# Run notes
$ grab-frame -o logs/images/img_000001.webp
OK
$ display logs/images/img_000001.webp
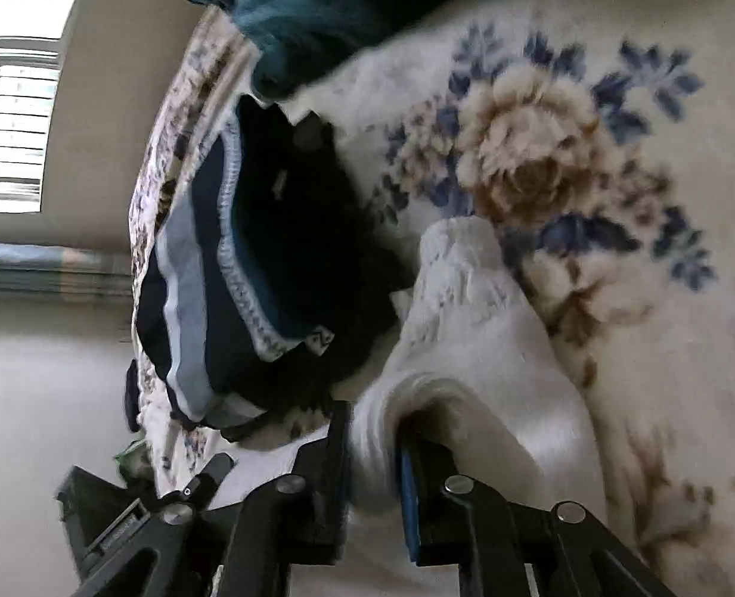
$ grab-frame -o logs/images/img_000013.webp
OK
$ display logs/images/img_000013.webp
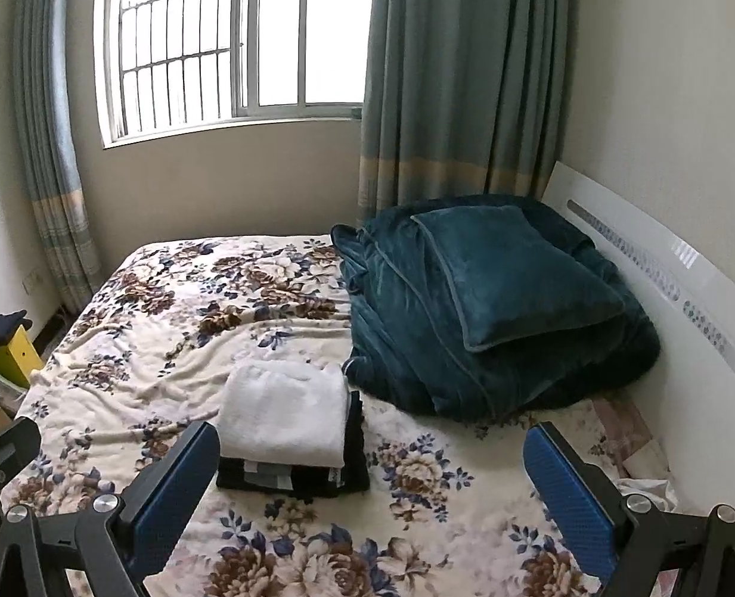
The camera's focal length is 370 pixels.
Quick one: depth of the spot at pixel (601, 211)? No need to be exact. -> 107 cm
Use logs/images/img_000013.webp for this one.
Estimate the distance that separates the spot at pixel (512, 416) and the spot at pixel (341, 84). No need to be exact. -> 148 cm
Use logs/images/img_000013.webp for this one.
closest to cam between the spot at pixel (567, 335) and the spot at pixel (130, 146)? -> the spot at pixel (567, 335)
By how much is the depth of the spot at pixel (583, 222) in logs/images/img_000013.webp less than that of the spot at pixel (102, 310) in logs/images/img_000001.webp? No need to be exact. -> 40 cm
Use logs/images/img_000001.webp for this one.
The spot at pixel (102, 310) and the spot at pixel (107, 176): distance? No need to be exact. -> 78 cm
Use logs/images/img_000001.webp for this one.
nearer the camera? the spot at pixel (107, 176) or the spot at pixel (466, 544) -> the spot at pixel (466, 544)
